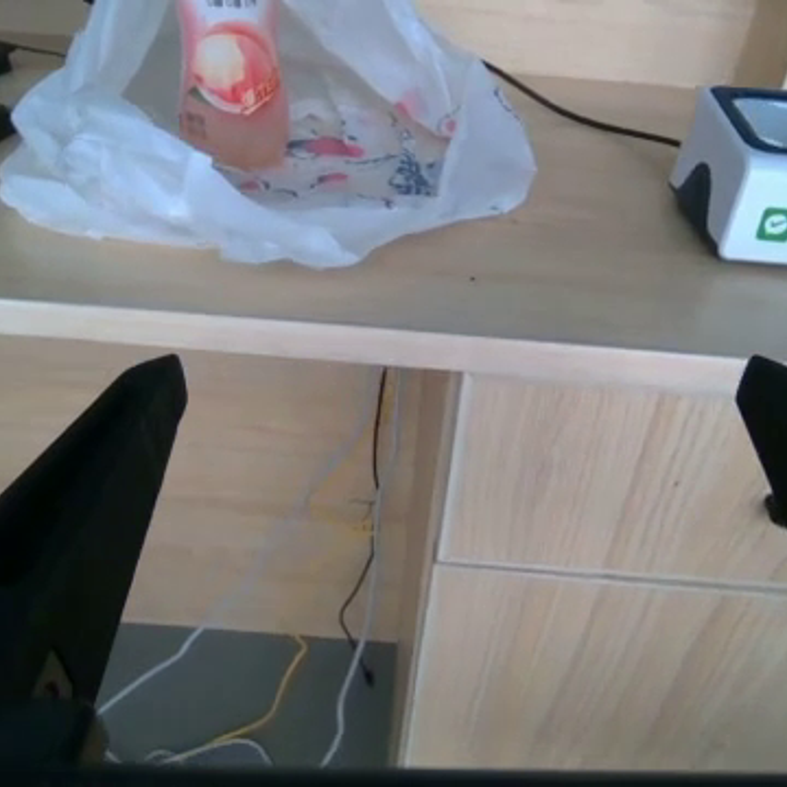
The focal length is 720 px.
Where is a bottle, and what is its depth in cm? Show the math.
Position in the image: (232, 79)
Endpoints: (182, 86), (283, 82)
Size in pixels = √((283 − 182)² + (86 − 82)²) = 101 px
True size ≈ 6.0 cm
Distance from the camera = focal length × true size ÷ size in pixels = 720 × 6.0 ÷ 101 = 42.8 cm
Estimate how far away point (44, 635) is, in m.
0.08
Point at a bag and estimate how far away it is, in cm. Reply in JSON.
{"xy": [407, 162], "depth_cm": 42.8}
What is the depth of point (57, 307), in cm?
31.6
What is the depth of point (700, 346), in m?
0.32
